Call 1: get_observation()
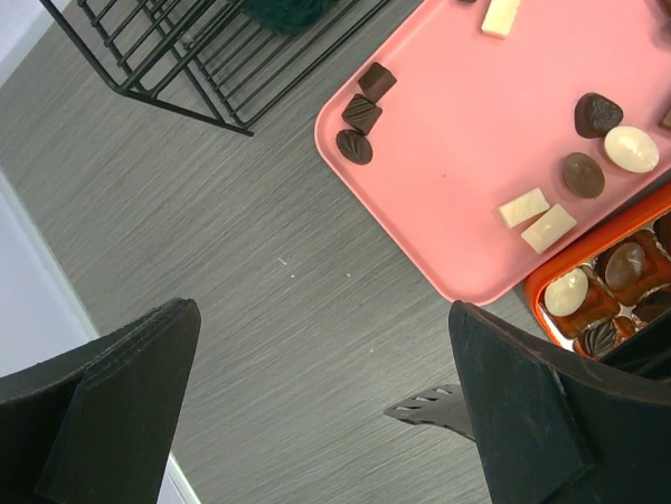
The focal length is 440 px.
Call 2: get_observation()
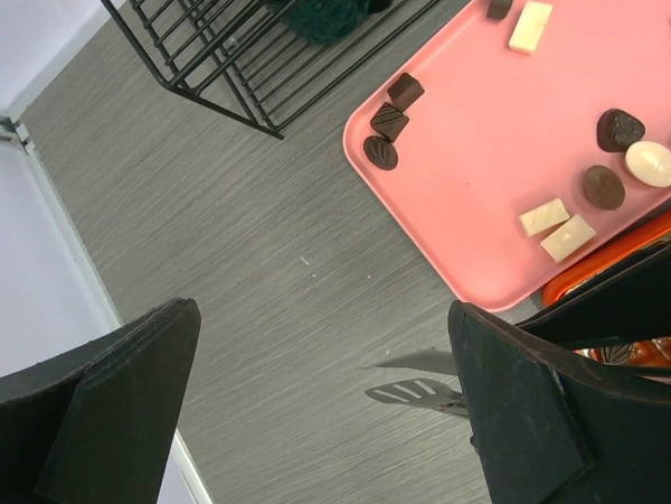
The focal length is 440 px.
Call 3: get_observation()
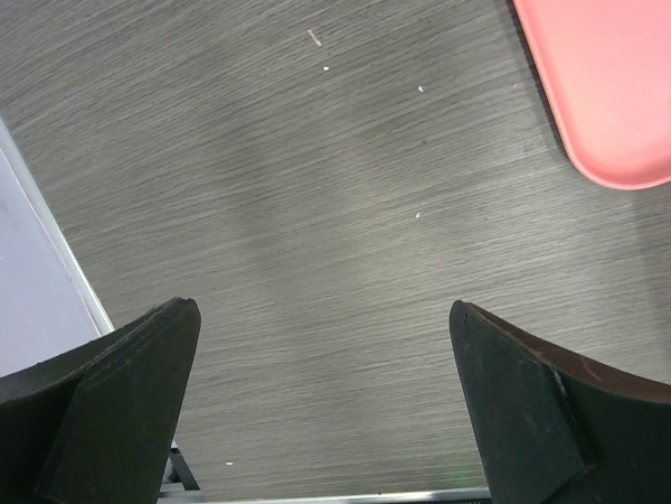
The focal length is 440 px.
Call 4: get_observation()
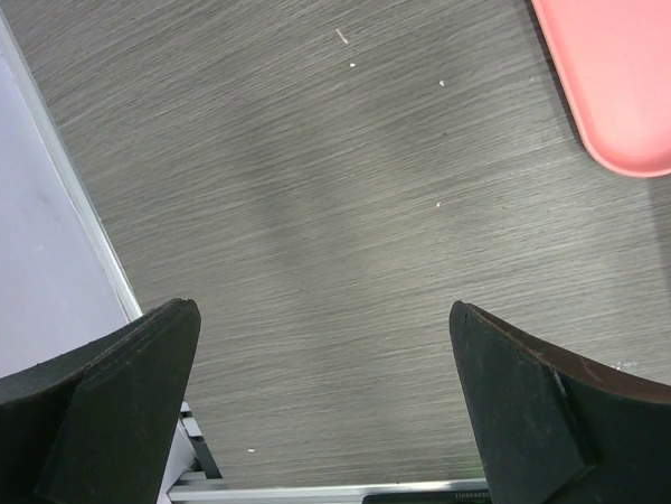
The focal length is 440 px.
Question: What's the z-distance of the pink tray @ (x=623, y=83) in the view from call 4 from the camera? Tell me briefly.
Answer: It's roughly 23.0 centimeters from the lens.

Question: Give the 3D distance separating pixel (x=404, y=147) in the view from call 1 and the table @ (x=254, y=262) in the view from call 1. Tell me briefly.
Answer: My estimate is 18.1 centimeters.

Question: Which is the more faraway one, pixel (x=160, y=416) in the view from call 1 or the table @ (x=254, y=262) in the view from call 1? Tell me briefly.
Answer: The table @ (x=254, y=262) in the view from call 1 is more distant.

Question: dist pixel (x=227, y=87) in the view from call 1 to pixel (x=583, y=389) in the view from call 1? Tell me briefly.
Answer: Best guess: 41.8 centimeters.

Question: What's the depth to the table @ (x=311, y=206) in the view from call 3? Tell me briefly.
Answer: 28.4 centimeters.

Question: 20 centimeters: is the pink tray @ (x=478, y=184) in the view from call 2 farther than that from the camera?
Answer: yes

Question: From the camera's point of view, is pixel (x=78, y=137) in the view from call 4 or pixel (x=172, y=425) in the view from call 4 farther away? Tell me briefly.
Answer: Pixel (x=78, y=137) in the view from call 4 is farther.

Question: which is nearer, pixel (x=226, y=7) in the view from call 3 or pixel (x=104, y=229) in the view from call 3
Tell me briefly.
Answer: Pixel (x=226, y=7) in the view from call 3, it seems.

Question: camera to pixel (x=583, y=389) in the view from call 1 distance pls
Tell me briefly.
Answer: Pixel (x=583, y=389) in the view from call 1 sits about 7.4 centimeters away.

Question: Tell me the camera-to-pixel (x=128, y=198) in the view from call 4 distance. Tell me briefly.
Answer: I'd say 34.9 centimeters.

